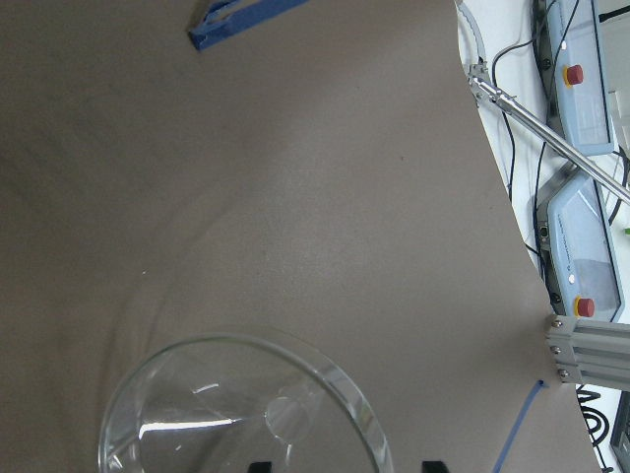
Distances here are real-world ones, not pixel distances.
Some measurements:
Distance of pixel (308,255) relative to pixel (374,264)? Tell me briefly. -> Pixel (374,264) and pixel (308,255) are 56 millimeters apart.
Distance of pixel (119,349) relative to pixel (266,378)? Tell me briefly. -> Pixel (266,378) and pixel (119,349) are 77 millimeters apart.
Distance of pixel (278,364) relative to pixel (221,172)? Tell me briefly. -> Pixel (221,172) and pixel (278,364) are 103 millimeters apart.
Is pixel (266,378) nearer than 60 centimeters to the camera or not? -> Yes.
